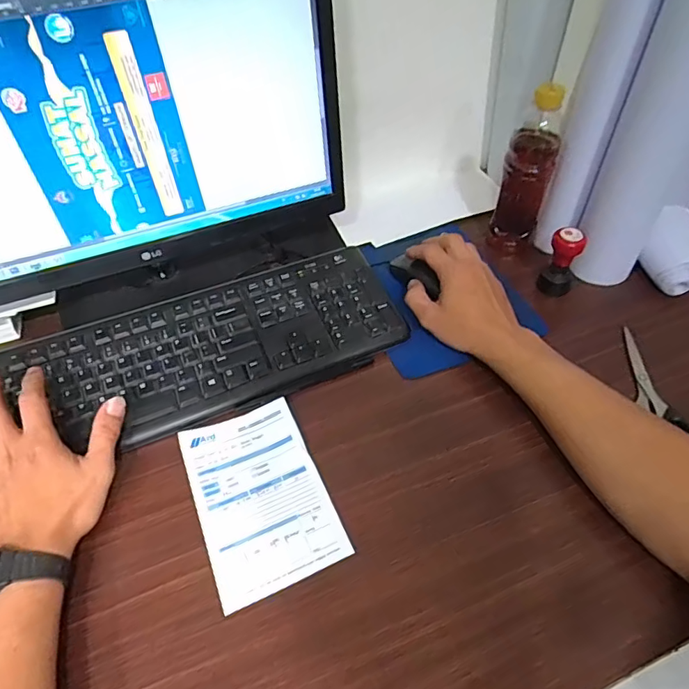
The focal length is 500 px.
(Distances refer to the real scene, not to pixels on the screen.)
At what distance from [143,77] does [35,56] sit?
0.251ft

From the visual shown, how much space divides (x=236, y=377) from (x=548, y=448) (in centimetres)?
29.9

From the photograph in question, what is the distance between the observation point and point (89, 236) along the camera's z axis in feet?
1.589

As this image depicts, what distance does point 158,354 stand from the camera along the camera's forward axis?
1.672 ft

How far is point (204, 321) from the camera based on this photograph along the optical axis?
53.4 cm

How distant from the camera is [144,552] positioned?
404mm

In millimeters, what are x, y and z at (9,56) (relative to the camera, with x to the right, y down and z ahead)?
(-251, -215, 376)

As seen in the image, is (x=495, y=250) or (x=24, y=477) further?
(x=495, y=250)

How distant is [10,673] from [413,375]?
38.2cm

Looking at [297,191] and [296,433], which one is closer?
[296,433]

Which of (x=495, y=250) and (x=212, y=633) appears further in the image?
(x=495, y=250)

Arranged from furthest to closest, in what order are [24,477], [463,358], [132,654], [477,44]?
[477,44] > [463,358] > [24,477] > [132,654]

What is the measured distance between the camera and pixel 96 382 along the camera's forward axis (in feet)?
1.605

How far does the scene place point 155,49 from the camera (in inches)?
16.08

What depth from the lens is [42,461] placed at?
402 millimetres

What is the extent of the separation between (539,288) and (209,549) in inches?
17.72

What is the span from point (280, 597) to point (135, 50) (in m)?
0.445

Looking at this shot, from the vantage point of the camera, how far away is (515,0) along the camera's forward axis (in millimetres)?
566

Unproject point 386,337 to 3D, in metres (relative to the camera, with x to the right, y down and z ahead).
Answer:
(0.044, -0.007, 0.530)

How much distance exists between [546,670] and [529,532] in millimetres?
94

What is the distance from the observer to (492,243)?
25.27 inches

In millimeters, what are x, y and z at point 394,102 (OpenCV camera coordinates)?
(70, -338, 702)

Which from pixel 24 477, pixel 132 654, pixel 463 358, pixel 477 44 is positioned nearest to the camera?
pixel 132 654
